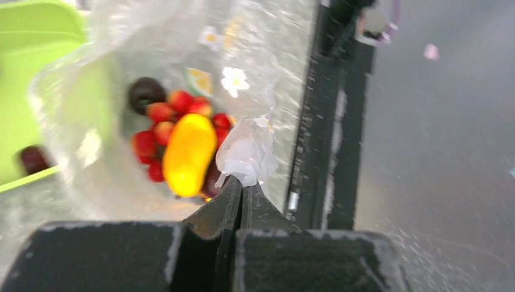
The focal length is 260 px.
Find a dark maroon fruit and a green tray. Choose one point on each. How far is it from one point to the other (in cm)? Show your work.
Dark maroon fruit: pixel (147, 92), depth: about 41.7 cm
Green tray: pixel (42, 24), depth: about 43.6 cm
Gap across the image: about 22.1 cm
Depth gap = 43.6 - 41.7 = 1.9 cm
Distance = sqrt(gap across the image^2 + depth gap^2) = sqrt(22.1^2 + 1.9^2) = 22.2 cm
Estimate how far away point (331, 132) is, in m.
0.49
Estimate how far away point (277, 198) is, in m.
0.46
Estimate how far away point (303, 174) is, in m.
0.47
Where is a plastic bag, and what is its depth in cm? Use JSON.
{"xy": [149, 42], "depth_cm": 48.2}
